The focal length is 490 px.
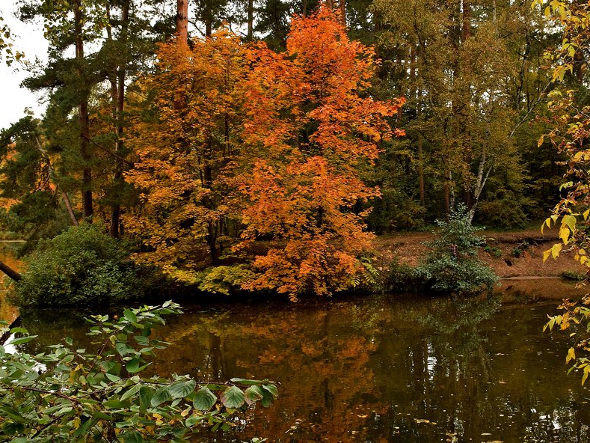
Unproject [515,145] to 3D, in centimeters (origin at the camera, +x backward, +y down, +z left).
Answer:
(-2084, -334, -970)

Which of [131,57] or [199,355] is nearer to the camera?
[199,355]

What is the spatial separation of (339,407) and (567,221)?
5.40 m

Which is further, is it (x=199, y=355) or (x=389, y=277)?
(x=389, y=277)

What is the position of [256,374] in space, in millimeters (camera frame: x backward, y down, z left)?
(-8124, 2506, 616)

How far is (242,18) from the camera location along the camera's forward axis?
68.7ft

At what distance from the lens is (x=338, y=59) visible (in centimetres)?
1355

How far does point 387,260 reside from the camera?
16.5 meters

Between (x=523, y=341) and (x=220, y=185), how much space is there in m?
9.04

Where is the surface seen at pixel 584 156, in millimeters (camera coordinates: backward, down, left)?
(-2344, -326, -1441)

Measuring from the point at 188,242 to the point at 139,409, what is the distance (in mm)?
13246

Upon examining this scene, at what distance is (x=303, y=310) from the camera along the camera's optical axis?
44.1 ft

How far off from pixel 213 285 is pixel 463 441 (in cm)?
948

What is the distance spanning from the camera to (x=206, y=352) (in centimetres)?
958

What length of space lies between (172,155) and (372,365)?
8.57 meters

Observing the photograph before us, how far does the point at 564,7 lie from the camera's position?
2.24 m

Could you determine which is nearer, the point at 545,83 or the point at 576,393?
the point at 576,393

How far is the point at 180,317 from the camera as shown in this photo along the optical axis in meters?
13.2

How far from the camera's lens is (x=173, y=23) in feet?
55.1

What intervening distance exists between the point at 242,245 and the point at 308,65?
5489mm

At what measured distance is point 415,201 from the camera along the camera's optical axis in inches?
817

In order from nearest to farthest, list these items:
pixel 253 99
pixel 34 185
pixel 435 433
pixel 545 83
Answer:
1. pixel 435 433
2. pixel 253 99
3. pixel 34 185
4. pixel 545 83

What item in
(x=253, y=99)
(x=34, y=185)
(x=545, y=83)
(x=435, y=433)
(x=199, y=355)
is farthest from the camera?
(x=545, y=83)
